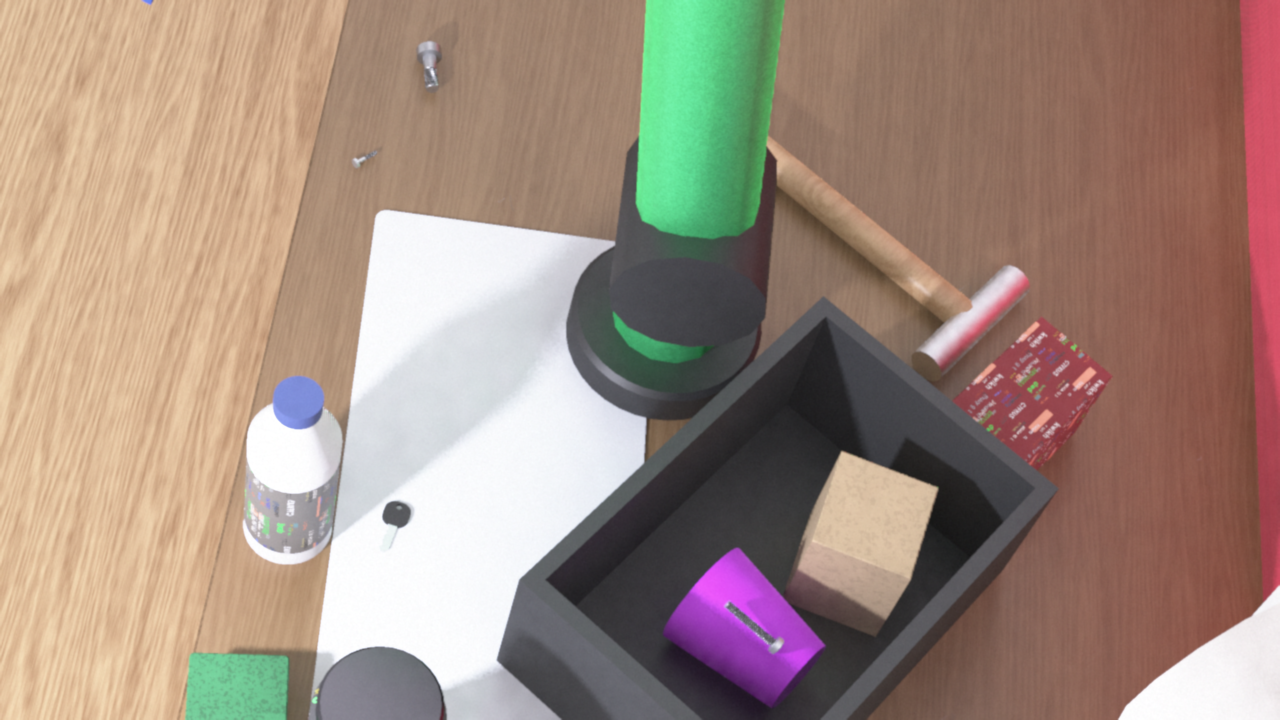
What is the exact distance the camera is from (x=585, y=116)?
172.6 cm

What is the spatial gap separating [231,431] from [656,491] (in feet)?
3.52

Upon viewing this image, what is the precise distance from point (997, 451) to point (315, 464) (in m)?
0.44

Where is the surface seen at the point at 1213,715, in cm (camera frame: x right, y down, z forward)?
(22.6, 14.0, 90.4)

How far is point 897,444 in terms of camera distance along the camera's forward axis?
1.55 m

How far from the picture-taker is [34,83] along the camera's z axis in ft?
8.64

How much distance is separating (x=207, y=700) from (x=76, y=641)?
94.8 cm

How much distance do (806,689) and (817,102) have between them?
0.49 metres

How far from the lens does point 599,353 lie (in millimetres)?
1574

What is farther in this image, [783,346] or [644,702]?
[783,346]

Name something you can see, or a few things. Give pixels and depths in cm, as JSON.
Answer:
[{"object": "bolt", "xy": [430, 61], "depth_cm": 171.0}, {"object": "key", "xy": [393, 521], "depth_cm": 151.7}]

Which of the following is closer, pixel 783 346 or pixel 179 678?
pixel 783 346

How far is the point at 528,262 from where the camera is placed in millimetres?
1646

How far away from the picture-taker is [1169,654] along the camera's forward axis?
157.0 centimetres

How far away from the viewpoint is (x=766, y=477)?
1.58 metres

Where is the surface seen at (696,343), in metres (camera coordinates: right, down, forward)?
(0.038, -0.011, 1.526)

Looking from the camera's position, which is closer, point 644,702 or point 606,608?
point 644,702

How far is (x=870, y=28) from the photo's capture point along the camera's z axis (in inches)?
71.65
